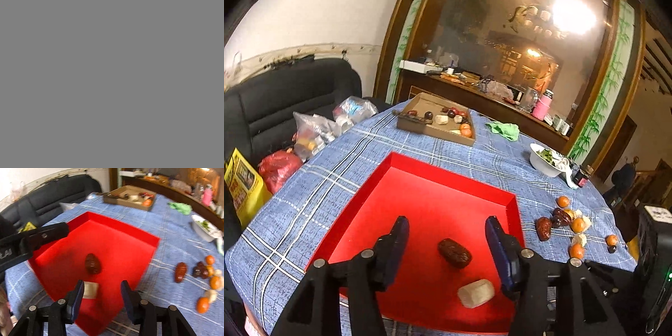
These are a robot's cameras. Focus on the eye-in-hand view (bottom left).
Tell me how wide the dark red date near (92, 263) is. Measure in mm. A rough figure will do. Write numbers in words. Twenty-nine millimetres
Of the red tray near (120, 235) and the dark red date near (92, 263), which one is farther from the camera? The red tray
